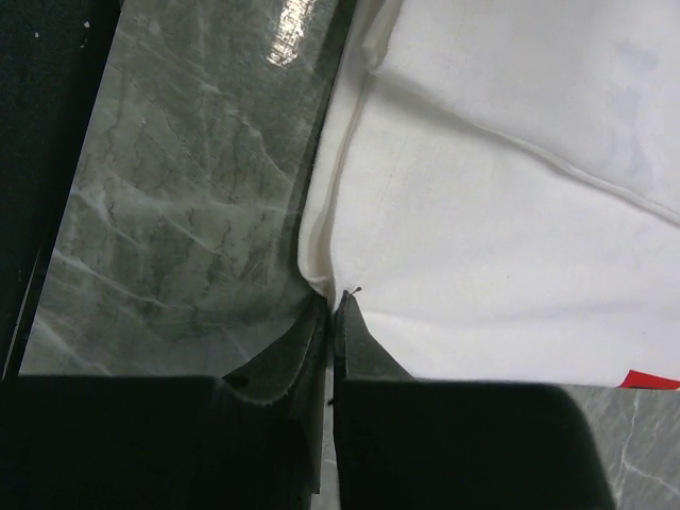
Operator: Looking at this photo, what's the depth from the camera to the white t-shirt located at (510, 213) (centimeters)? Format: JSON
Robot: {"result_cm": 16.9}
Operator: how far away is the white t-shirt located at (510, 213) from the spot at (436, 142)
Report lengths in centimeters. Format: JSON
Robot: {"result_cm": 4.9}
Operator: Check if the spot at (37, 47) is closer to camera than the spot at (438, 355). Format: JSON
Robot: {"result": true}
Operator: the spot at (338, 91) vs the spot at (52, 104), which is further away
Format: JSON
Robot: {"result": "spot at (338, 91)"}
